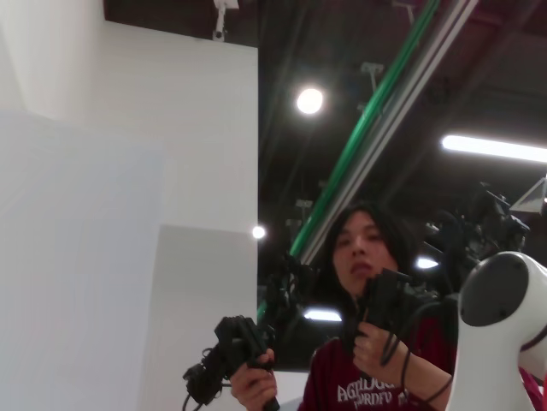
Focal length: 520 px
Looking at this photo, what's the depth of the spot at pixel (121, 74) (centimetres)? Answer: 217.2 centimetres
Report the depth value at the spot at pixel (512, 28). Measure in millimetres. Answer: 3431 millimetres
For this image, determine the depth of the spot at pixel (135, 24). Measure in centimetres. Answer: 232.3 centimetres
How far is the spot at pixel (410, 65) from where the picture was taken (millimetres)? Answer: 3287 millimetres
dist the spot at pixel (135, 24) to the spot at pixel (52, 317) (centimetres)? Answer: 187.2 centimetres
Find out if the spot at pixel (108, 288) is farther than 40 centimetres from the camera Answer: Yes
